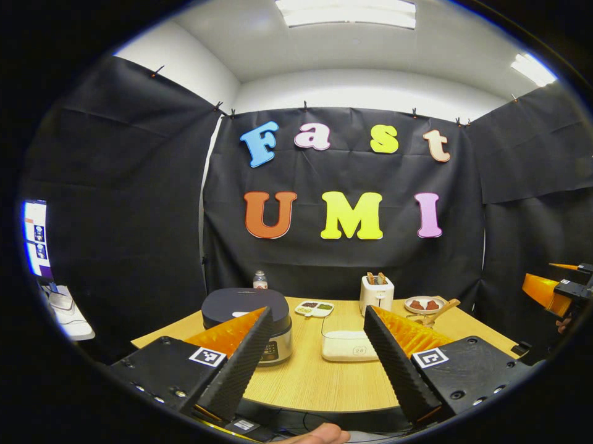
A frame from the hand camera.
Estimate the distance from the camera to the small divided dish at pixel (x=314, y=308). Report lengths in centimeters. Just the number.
78
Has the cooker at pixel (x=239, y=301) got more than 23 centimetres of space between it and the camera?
yes
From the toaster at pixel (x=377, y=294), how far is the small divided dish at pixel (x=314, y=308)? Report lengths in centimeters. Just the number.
30
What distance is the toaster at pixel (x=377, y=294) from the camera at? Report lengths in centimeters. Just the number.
62
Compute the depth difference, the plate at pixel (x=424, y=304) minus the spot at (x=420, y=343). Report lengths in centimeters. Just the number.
58
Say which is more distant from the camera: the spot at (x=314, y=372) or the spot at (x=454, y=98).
spot at (x=454, y=98)
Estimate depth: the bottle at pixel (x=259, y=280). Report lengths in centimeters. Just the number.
84
